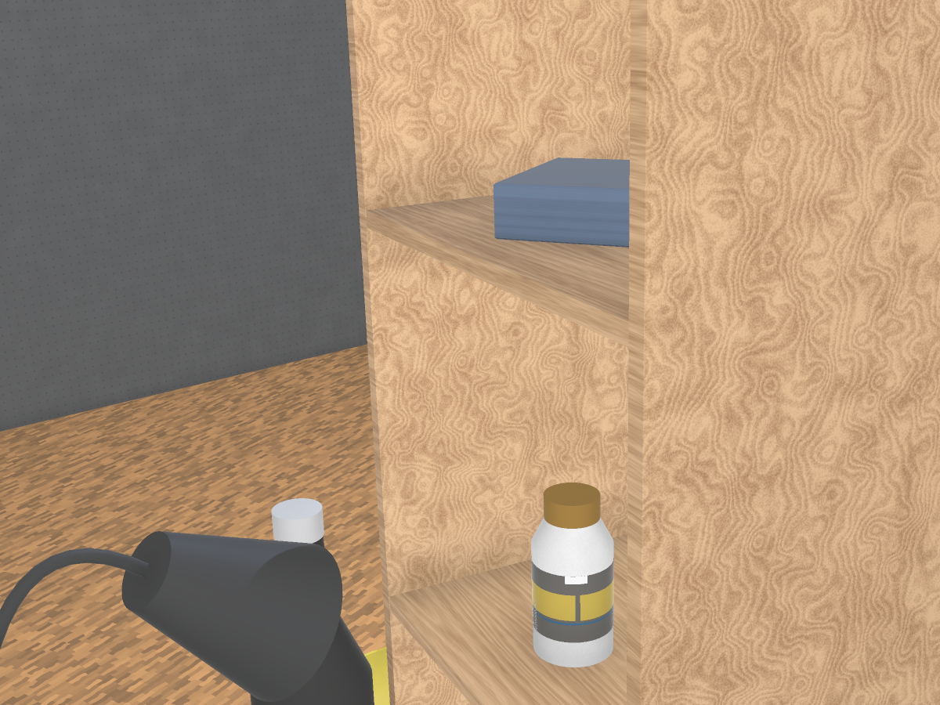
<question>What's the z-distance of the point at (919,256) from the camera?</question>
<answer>46.8 cm.</answer>
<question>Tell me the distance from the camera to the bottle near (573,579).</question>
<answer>62.5 cm.</answer>
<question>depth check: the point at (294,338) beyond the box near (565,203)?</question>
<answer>Yes.</answer>
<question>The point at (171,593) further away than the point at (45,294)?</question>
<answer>No.</answer>
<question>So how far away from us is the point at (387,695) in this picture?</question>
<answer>103.1 cm.</answer>
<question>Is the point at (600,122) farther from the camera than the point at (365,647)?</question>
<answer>No.</answer>
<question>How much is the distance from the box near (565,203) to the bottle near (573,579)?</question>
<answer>20.2 cm.</answer>
